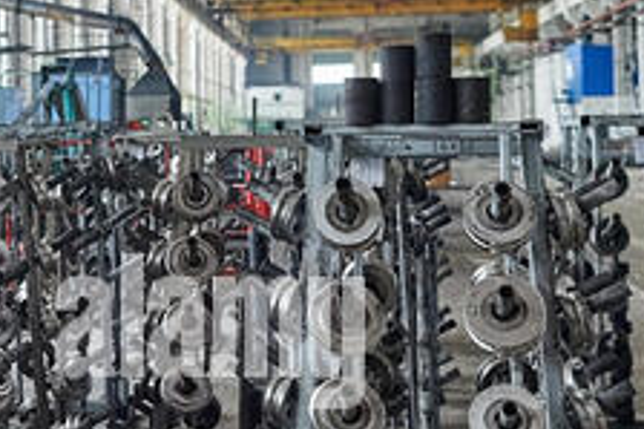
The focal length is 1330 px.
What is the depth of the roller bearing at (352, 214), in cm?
349.2
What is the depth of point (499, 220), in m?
3.447
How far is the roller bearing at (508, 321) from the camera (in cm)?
341.2
